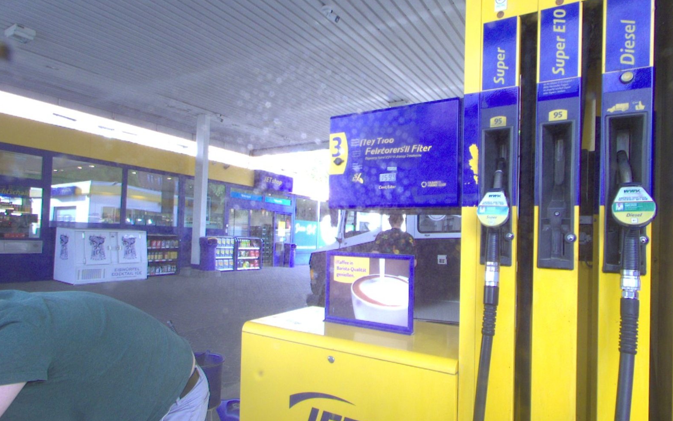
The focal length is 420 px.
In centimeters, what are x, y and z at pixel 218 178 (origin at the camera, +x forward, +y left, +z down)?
(1382, 392, -100)

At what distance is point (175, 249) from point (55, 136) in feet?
13.7

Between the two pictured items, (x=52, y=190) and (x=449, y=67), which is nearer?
(x=449, y=67)

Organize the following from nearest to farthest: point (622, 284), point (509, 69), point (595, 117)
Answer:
point (595, 117), point (509, 69), point (622, 284)

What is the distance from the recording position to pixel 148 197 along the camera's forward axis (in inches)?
660

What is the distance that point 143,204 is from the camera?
16.8 m

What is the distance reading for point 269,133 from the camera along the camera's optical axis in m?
14.6

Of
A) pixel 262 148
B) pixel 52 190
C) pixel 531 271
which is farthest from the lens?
pixel 262 148

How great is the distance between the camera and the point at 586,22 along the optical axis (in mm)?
1255

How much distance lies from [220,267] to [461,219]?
42.3 feet

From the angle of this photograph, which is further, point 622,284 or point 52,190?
point 52,190

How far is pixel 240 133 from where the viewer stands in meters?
14.7

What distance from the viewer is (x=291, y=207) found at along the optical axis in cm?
1741

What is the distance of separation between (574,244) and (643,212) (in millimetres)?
197

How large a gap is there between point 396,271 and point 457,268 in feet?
2.89

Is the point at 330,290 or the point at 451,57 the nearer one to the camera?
the point at 451,57

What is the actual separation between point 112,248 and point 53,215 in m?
2.04

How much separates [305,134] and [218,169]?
10.4ft

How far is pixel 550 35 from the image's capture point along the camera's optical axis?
1125mm

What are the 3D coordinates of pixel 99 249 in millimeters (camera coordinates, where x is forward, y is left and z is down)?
(9571, 5503, 872)

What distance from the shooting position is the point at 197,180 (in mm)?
12390

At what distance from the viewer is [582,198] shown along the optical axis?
1301 millimetres

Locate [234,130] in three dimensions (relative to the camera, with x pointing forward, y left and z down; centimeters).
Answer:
(1428, 348, -260)
